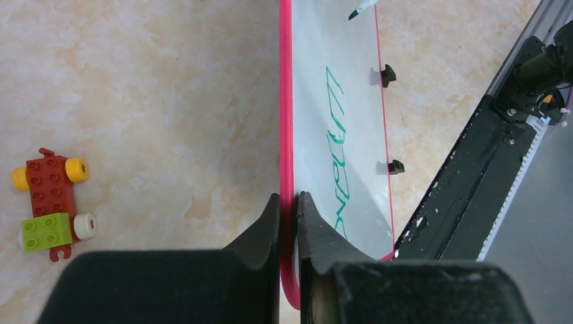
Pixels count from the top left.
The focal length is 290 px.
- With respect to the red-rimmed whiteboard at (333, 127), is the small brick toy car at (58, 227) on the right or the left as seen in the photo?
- left
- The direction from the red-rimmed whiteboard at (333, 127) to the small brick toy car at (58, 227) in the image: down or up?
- down
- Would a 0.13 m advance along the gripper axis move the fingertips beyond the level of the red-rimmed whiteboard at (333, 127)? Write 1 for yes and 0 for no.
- 1
